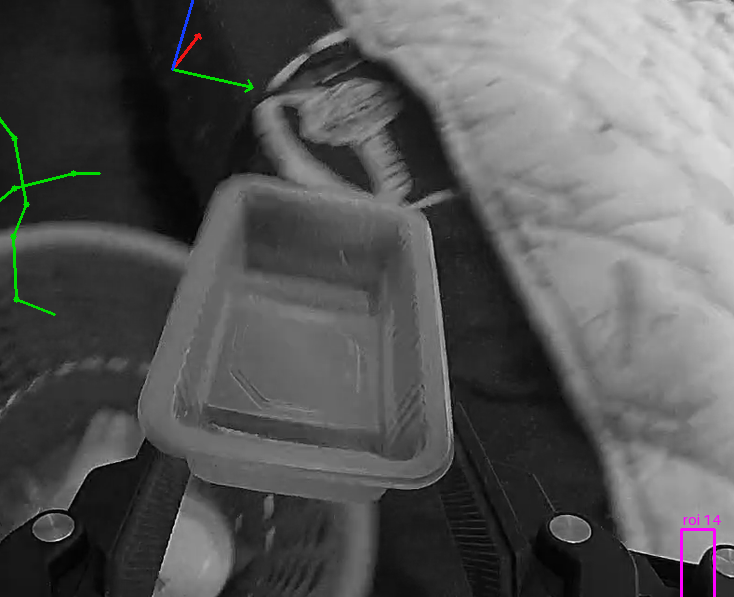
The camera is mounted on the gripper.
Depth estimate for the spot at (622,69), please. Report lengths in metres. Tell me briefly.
It's roughly 0.369 meters from the lens.
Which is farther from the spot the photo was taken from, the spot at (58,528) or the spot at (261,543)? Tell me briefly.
The spot at (261,543) is farther.
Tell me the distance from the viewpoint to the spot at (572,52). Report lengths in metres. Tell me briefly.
Somewhere near 0.353 meters.
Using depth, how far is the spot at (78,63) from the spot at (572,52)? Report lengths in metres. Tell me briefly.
It's about 1.006 meters.
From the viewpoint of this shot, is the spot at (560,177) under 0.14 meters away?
no
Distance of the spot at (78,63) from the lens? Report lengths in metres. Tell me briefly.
Roughly 0.984 meters.
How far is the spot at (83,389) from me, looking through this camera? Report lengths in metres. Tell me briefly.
Looks like 0.399 meters.
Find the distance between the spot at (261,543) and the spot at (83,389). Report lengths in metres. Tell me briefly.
0.179 meters or so.
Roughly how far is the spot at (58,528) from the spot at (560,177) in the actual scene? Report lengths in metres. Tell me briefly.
roughly 0.271 meters
